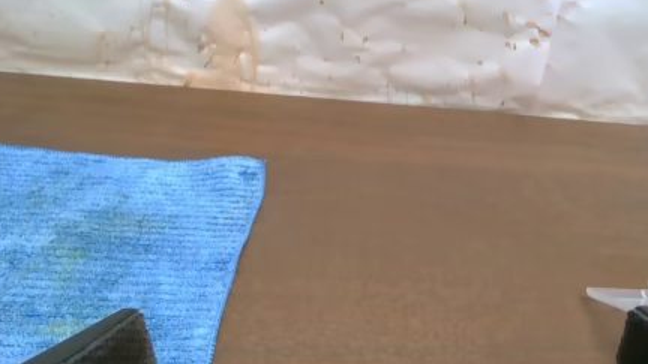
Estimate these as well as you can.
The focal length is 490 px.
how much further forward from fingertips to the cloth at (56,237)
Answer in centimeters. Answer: 19.6 centimeters
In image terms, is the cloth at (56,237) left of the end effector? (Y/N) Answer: Y
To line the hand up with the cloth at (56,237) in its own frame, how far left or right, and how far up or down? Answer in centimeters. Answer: left: 23.9 centimeters / down: 12.9 centimeters
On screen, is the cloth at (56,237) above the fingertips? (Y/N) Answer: Y
